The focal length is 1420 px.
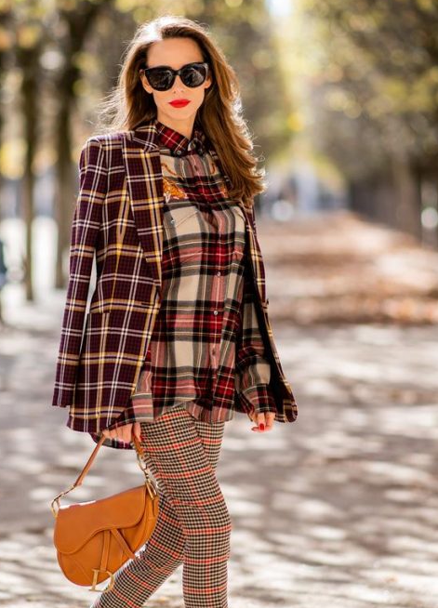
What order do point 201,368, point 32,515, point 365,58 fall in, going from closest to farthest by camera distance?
point 201,368 < point 32,515 < point 365,58

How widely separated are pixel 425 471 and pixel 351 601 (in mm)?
3005

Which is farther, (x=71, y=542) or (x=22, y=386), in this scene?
(x=22, y=386)

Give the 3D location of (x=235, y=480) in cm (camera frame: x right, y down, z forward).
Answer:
(10, 106, 852)

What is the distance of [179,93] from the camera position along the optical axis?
4.03 metres

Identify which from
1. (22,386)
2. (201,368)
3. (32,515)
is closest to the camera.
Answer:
(201,368)

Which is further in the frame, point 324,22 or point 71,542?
point 324,22

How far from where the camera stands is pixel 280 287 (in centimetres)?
2668

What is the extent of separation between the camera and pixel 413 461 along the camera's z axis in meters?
9.02

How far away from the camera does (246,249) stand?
4.07 m

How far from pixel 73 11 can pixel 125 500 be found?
18910 mm

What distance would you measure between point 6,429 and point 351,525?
4.06m

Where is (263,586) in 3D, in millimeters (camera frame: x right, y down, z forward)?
(190, 1198, 5999)

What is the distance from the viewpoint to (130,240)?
12.7ft

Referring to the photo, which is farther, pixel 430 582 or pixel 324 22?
pixel 324 22

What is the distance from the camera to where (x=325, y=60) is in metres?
39.0

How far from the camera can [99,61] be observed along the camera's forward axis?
2749 cm

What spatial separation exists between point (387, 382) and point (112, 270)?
9490mm

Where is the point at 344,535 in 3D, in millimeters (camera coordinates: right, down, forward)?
(618, 1142, 6969)

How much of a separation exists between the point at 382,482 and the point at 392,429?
2.04 metres

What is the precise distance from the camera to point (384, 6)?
23722 millimetres

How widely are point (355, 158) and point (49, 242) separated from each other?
17745 millimetres

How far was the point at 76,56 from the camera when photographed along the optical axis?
22348mm
